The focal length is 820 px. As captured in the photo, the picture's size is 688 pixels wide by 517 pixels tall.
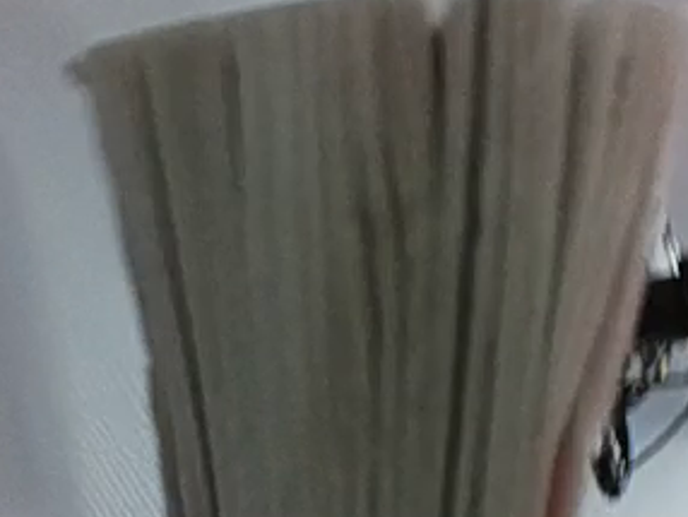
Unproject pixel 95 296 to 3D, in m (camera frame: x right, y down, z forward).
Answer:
(-0.098, 0.015, 0.313)

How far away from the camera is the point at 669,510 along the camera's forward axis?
727 millimetres

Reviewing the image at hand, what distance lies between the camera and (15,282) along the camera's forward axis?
0.943 ft

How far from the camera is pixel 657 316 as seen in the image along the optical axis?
2.045 feet

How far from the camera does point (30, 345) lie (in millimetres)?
287

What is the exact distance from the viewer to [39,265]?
297 millimetres

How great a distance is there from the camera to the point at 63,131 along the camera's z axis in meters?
0.318

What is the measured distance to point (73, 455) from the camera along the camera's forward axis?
0.289 metres

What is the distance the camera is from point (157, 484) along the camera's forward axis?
1.031 ft

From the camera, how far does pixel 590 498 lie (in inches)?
23.47
